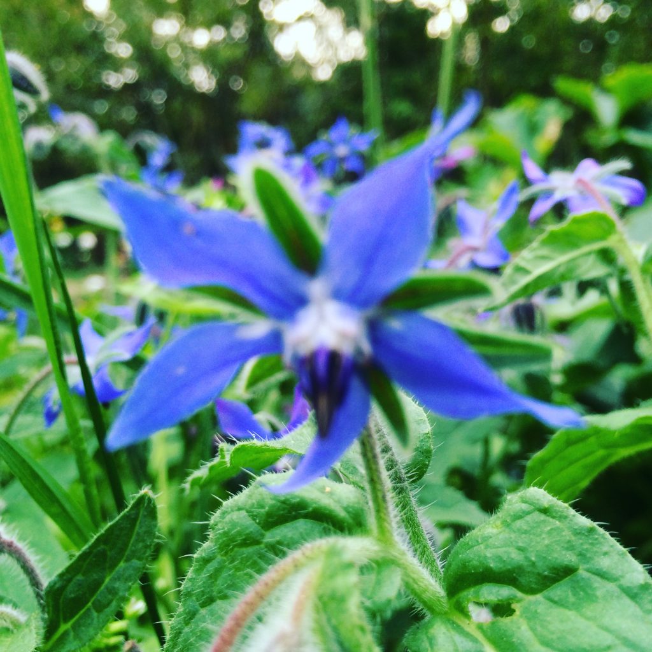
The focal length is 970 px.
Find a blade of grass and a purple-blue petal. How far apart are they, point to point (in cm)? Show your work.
Blade of grass: at (99, 428), depth: about 10.0 cm
Purple-blue petal: at (450, 373), depth: about 6.4 cm
Gap in the image plane: about 3.2 cm
Depth gap = 10.0 - 6.4 = 3.6 cm
Straight-line distance = sqrt(gap in the image plane^2 + depth gap^2) = sqrt(3.2^2 + 3.6^2) = 4.8 cm
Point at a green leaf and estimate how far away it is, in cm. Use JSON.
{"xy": [251, 456], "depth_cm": 8.7}
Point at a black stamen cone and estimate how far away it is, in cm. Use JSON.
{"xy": [325, 384], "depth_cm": 6.5}
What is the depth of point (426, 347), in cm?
6.5
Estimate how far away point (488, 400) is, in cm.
6.3
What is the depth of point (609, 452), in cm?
10.5
